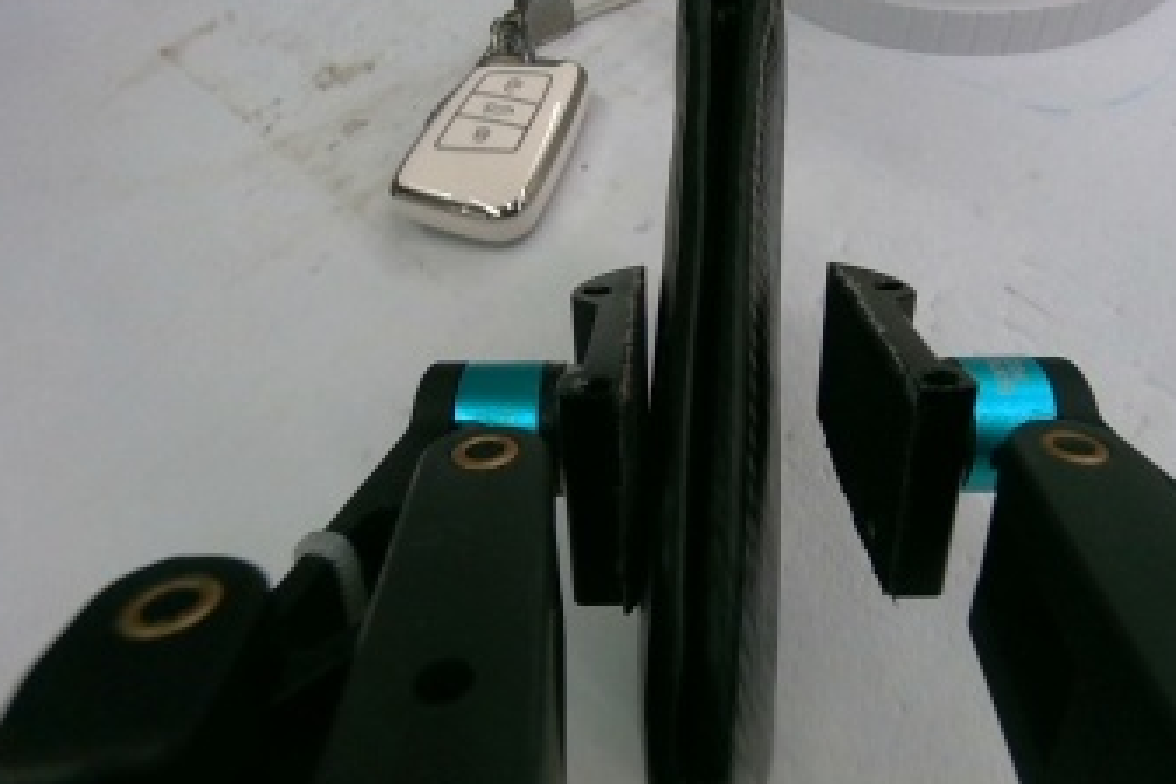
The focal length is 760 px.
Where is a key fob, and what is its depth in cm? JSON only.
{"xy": [488, 155], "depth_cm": 20.9}
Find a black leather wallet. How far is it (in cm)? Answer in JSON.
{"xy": [715, 393], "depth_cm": 9.3}
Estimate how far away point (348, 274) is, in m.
0.216
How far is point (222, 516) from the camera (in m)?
0.179
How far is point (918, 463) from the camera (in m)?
0.084
